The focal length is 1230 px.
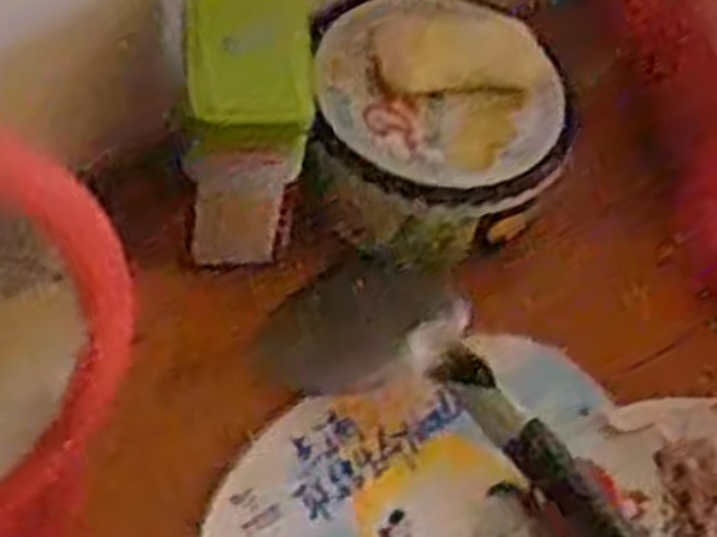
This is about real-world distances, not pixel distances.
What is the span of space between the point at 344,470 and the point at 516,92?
0.219 metres

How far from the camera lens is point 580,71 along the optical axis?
84.6 cm

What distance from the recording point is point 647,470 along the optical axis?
2.001 ft

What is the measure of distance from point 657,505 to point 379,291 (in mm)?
171

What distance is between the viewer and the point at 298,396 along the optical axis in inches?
23.93

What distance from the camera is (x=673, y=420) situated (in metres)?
0.616

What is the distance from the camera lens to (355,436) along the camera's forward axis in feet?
1.974

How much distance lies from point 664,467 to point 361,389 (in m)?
0.151

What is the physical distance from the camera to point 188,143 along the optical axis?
1.896 ft

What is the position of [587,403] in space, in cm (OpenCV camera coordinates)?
(11.5, 6.9, 63.1)

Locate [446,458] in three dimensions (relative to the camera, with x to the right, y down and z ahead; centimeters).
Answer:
(4.3, 9.3, 60.0)

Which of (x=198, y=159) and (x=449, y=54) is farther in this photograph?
(x=449, y=54)

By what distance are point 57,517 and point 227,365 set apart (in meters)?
0.117

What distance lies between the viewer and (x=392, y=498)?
584mm

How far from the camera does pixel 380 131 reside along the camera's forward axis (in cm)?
63.7

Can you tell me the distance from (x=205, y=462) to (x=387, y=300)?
129 mm

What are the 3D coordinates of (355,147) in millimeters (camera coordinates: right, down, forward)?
(-2, -61, 634)

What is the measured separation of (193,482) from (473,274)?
185mm

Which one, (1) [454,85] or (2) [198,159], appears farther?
(1) [454,85]

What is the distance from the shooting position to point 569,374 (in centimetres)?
63.4
